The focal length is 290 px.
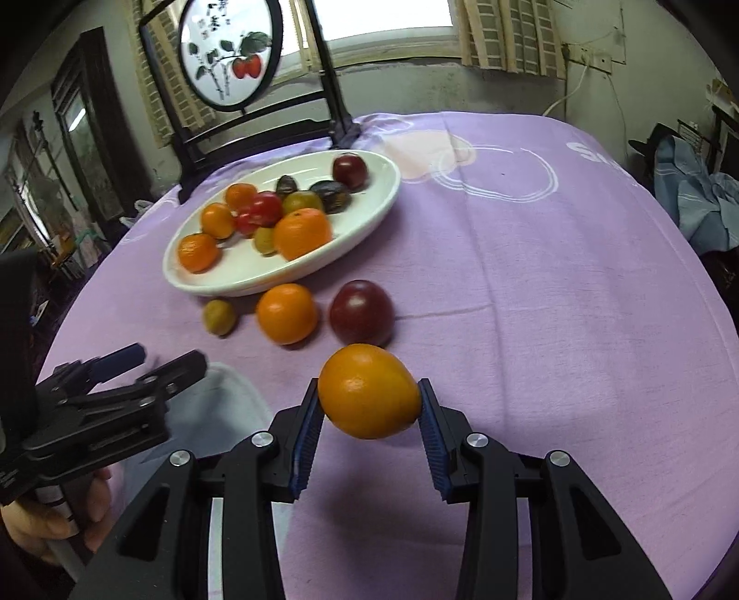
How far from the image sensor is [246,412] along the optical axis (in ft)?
0.505

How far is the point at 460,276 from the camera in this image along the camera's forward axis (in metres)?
0.190

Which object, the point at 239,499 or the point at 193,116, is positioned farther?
the point at 193,116

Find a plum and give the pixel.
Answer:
(361, 312)

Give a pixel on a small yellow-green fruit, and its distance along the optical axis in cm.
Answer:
[219,316], 18.2 cm

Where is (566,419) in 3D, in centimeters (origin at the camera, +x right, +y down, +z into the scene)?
(10.0, 5.4, 11.4)

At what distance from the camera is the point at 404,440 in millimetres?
131

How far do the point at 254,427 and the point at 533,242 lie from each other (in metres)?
0.235

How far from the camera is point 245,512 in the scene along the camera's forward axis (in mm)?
47

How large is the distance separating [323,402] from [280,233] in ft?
0.471

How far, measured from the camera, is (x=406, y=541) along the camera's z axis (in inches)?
3.84

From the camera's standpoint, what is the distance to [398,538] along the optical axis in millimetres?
99

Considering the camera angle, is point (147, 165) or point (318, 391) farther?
point (147, 165)

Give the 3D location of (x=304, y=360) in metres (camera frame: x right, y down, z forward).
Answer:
(-0.041, 0.029, 0.171)

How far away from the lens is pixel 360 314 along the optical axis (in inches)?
5.80

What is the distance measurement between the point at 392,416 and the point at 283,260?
176 mm

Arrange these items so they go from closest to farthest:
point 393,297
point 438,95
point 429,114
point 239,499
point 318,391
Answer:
1. point 239,499
2. point 318,391
3. point 393,297
4. point 429,114
5. point 438,95

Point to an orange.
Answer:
(369, 392)

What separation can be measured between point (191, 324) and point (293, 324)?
4.75 inches

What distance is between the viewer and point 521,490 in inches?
2.41
